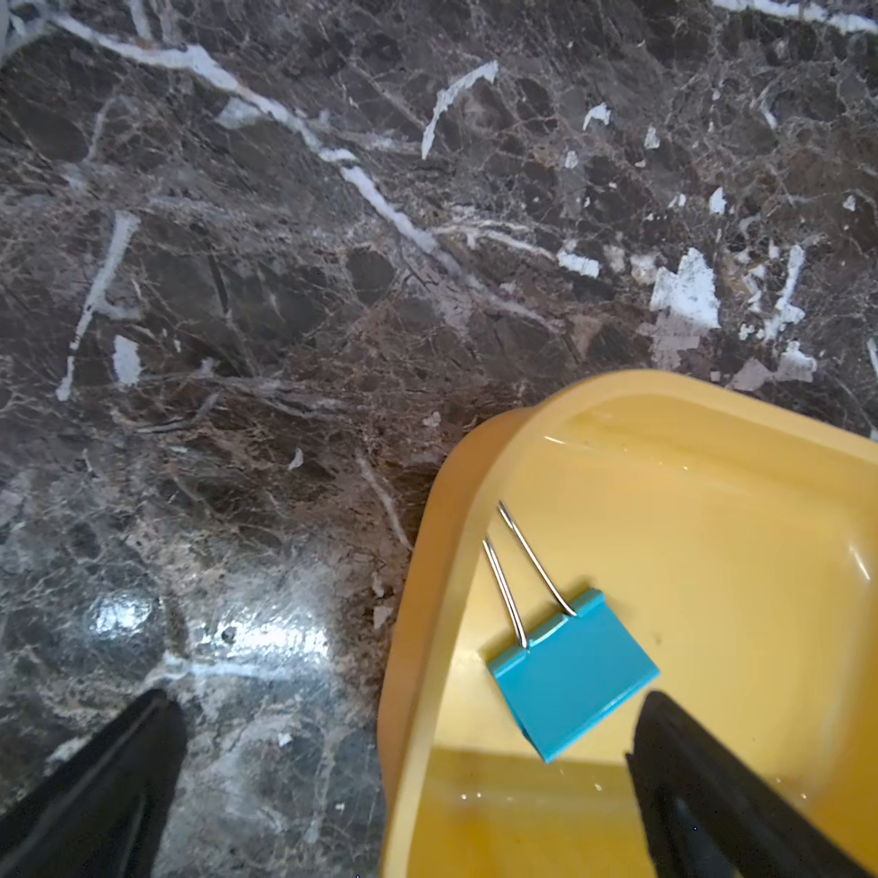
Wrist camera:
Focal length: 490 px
### Which direction, left or right, aligns the end effector with the teal binder clip located at (577, 669)?
right

### Determine the axial distance between the fingertips and the teal binder clip located at (577, 669). A rough figure will do.
6 centimeters

